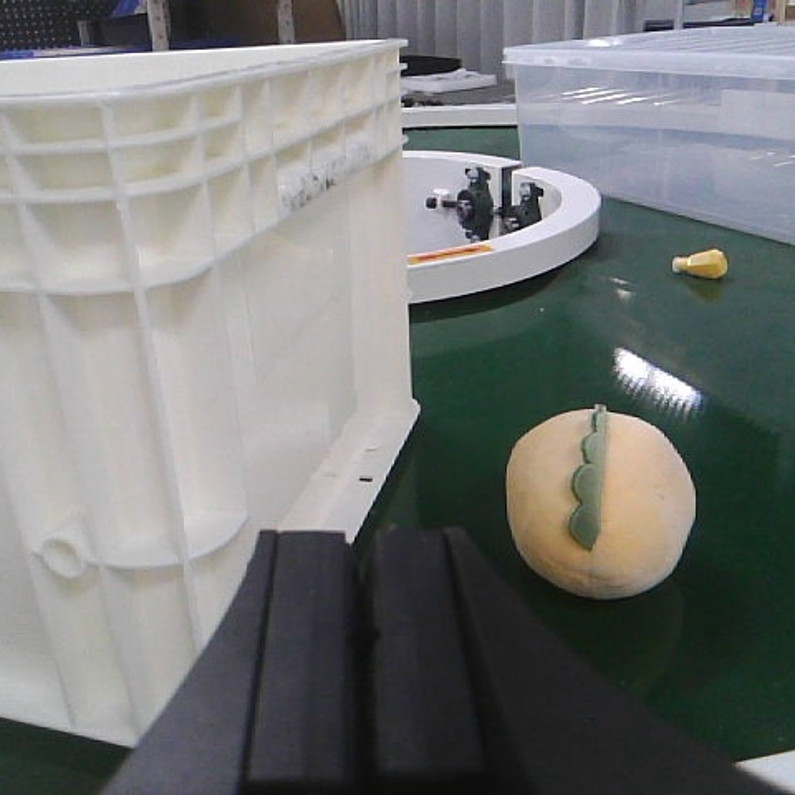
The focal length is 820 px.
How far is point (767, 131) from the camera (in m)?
0.80
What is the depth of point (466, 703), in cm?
8.0
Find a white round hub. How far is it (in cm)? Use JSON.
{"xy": [499, 214], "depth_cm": 111.0}
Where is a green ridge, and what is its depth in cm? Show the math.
Pixel: (588, 482)
Endpoints: (583, 546), (593, 408)
Apparent span = √((593 - 583)² + (546 - 408)²) = 138 px
Physical span ≈ 6.0 cm
Depth = focal length × physical span / apparent span = 820 × 6.0 / 138 = 35.7 cm
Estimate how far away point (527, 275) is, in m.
0.74
